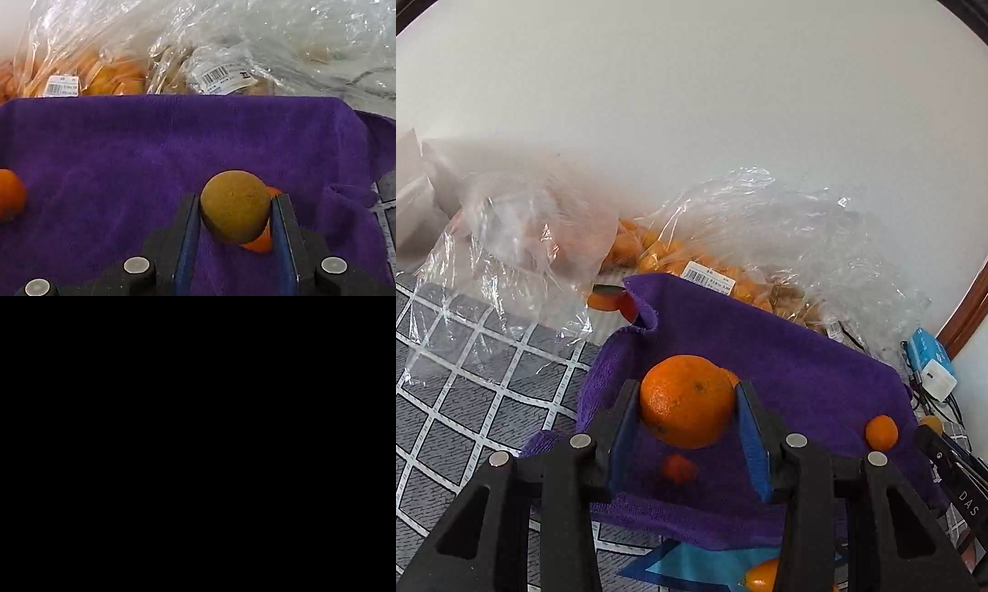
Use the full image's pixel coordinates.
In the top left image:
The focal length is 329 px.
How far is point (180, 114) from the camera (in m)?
0.265
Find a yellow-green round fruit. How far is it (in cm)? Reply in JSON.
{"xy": [236, 207], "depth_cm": 11.2}
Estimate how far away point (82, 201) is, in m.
0.222
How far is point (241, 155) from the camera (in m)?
0.248
